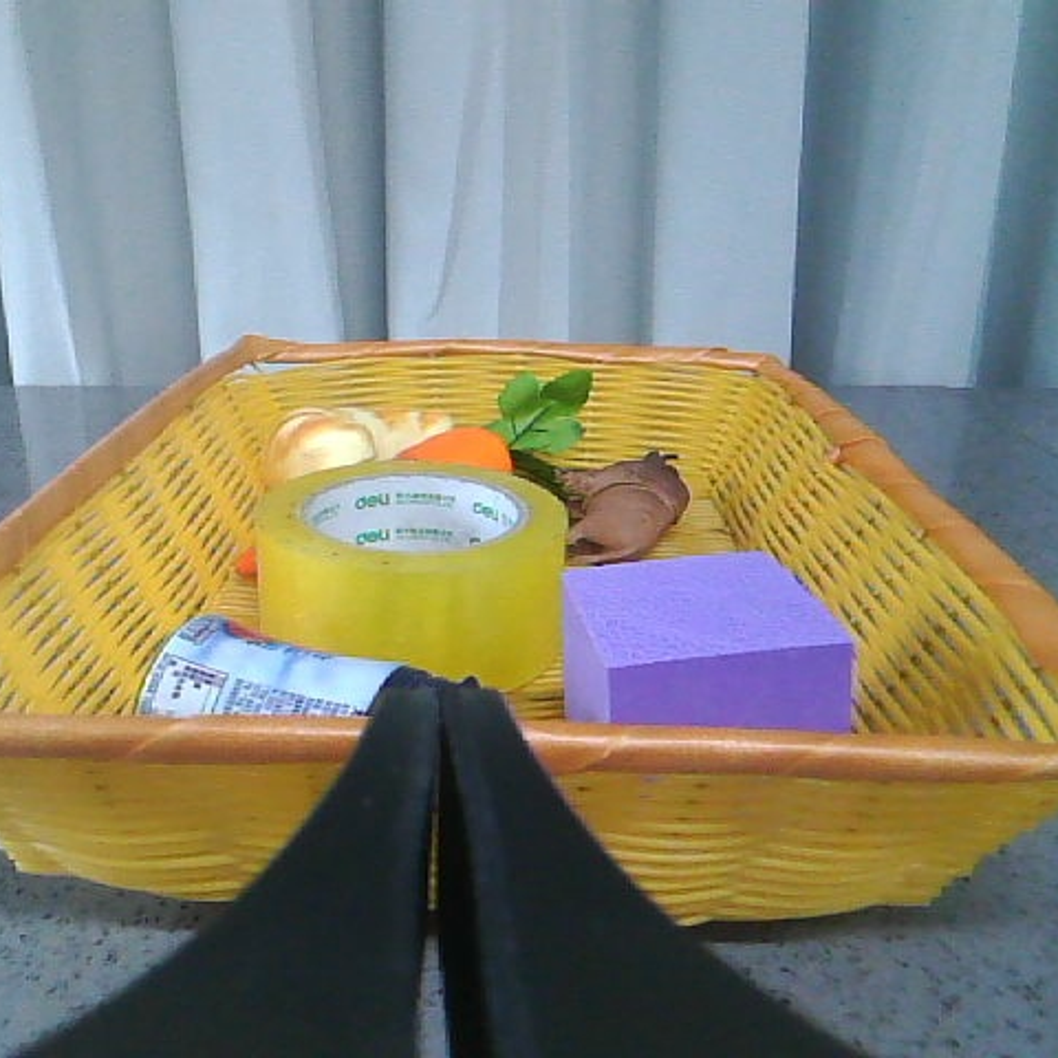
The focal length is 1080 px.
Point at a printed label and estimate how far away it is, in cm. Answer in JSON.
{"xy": [265, 671], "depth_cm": 27.7}
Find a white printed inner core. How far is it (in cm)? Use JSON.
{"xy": [415, 514], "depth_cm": 41.8}
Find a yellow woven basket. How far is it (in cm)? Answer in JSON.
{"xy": [29, 616], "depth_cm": 31.0}
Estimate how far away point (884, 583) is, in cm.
34.2
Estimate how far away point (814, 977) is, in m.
0.27
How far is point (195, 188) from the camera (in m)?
0.72
